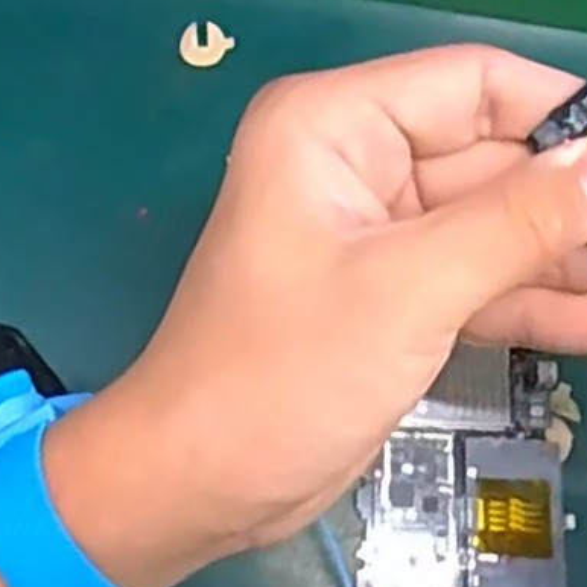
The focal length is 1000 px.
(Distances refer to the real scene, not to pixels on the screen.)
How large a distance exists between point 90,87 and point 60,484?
198 millimetres

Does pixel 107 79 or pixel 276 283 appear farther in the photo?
pixel 107 79

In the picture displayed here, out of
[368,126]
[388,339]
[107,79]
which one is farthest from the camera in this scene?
[107,79]

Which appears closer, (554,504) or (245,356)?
(245,356)

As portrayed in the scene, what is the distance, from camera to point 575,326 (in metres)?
0.243

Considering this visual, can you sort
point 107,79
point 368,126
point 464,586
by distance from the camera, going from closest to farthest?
point 368,126, point 464,586, point 107,79

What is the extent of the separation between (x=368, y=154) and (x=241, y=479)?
7.8 cm

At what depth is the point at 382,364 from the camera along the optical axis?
20.3cm

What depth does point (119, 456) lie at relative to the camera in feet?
0.726

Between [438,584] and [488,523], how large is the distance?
0.084 ft

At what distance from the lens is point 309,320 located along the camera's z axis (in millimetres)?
206

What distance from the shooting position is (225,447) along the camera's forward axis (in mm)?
212

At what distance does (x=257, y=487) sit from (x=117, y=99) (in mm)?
210

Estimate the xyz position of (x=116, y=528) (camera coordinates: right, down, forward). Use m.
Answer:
(-0.039, 0.052, 0.222)

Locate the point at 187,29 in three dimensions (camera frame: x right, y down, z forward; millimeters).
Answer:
(-41, -102, 382)

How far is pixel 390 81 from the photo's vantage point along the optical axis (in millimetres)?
229

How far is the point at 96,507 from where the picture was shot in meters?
0.221

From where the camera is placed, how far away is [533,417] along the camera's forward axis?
1.132ft

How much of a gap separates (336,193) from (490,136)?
0.143 ft

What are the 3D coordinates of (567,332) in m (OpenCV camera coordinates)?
(0.066, 0.009, 0.244)

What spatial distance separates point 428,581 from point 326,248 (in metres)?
0.161

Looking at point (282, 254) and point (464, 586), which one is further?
point (464, 586)

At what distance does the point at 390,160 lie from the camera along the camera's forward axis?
23.0 centimetres
